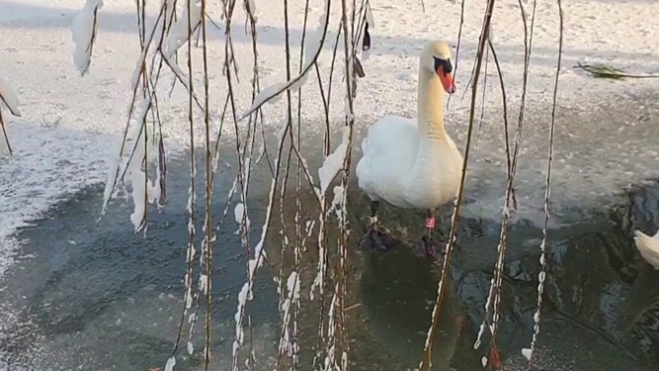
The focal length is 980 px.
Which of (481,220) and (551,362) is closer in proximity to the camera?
(551,362)

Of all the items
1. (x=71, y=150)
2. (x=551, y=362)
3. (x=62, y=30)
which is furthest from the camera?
(x=62, y=30)

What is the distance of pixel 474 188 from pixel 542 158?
0.43m

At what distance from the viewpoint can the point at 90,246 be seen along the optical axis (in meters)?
3.42

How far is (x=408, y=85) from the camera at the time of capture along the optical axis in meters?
4.94

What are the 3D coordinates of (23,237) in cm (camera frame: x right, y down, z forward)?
(-109, 19, 347)

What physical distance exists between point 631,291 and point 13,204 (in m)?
2.25

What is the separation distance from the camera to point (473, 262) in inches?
133

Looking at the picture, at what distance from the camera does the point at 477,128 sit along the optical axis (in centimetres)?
435

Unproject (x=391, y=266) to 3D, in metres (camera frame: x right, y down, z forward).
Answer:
(0.21, 0.28, 3.38)

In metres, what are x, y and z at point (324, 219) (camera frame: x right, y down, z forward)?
(-0.01, 0.04, 1.08)

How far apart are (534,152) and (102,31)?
108 inches

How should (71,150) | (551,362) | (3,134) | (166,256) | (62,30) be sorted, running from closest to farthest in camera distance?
(3,134)
(551,362)
(166,256)
(71,150)
(62,30)

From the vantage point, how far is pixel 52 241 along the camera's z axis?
3445mm

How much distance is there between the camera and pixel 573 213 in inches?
144

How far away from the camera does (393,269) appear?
3362 millimetres

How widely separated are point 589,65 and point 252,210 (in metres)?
2.34

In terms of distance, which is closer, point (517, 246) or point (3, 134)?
point (3, 134)

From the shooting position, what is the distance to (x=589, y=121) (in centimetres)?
454

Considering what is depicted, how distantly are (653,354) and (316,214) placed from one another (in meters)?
1.11

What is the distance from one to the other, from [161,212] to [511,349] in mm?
1438

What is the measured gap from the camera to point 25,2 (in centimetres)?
618

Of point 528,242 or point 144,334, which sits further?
point 528,242
